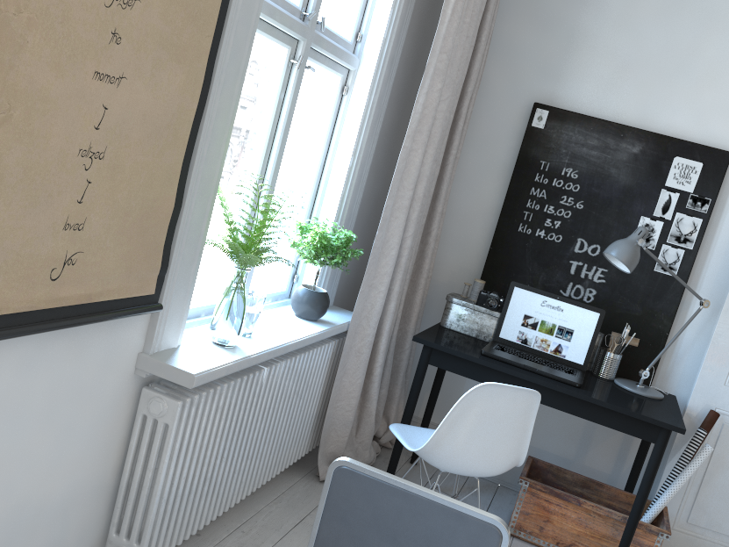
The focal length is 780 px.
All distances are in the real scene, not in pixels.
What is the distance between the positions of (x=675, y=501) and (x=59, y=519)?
110 inches

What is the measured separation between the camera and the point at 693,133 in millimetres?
3644

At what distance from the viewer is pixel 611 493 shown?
140 inches

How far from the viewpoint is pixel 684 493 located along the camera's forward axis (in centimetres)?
359

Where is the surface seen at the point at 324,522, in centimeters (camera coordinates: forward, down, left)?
(177, 57, 9)

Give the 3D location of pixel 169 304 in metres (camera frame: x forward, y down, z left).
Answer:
(2.20, 0.09, 0.55)

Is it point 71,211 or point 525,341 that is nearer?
point 71,211

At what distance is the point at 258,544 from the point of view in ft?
9.17

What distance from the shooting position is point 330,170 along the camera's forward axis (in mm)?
3276

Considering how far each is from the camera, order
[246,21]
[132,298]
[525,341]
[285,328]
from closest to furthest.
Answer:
[132,298], [246,21], [285,328], [525,341]

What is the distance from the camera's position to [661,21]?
12.0 ft

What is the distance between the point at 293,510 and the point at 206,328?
966 mm

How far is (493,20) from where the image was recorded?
12.4 ft

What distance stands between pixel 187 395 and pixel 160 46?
98cm

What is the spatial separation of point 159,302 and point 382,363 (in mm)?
1498

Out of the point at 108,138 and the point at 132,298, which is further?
the point at 132,298

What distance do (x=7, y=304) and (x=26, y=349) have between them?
181 mm

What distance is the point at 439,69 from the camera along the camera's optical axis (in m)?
3.20

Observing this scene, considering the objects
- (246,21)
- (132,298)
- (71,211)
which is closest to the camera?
(71,211)

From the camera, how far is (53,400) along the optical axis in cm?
188

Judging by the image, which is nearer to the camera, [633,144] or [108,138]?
[108,138]

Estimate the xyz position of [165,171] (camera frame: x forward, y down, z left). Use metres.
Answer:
(1.96, -0.25, 0.49)

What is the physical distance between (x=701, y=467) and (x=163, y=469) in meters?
2.57
